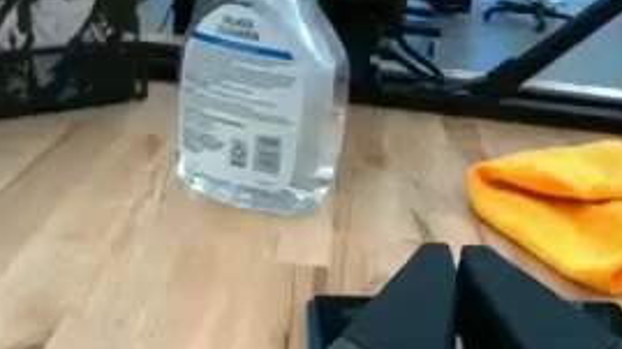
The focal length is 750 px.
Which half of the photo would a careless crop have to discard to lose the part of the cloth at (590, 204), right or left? right
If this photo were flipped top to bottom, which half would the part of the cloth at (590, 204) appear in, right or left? right
